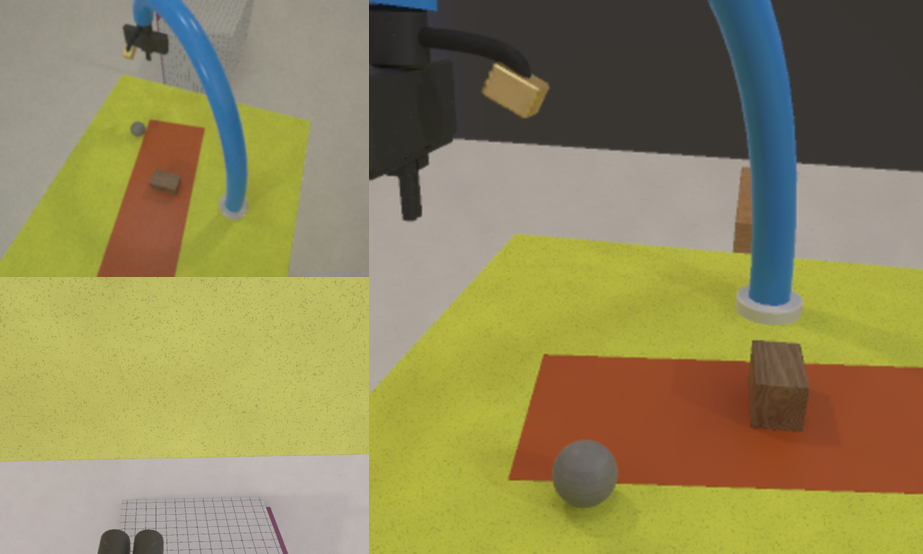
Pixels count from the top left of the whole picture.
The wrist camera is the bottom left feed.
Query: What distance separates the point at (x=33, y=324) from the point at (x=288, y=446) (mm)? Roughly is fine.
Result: 245 millimeters
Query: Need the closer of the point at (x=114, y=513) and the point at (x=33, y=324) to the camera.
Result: The point at (x=33, y=324)
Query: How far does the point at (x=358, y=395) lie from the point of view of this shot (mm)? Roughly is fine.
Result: 381 millimeters
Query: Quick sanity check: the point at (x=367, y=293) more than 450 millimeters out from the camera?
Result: No
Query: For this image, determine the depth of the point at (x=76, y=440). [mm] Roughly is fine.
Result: 383 millimeters
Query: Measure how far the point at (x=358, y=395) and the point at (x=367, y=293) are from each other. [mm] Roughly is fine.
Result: 87 millimeters
